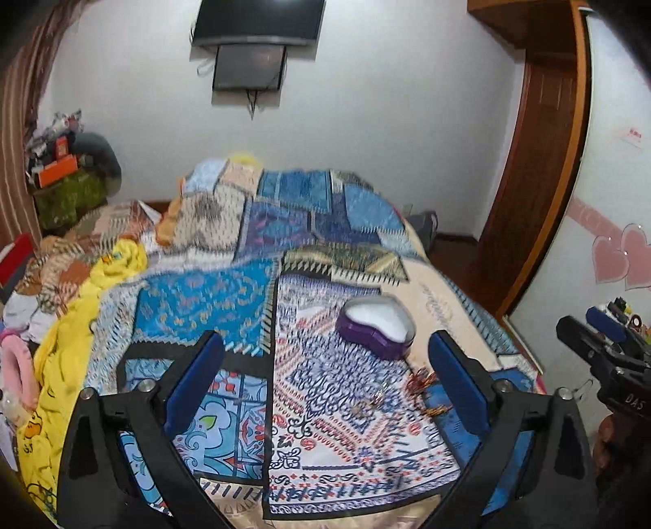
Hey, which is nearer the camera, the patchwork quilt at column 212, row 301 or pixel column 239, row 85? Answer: The patchwork quilt at column 212, row 301
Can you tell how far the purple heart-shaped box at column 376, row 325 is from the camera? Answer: 30.8 cm
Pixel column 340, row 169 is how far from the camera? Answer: 158.5 cm
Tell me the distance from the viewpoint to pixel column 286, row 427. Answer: 20.2 cm
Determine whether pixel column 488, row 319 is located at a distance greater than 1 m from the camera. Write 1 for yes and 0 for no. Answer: 0
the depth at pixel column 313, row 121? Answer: 136.6 cm
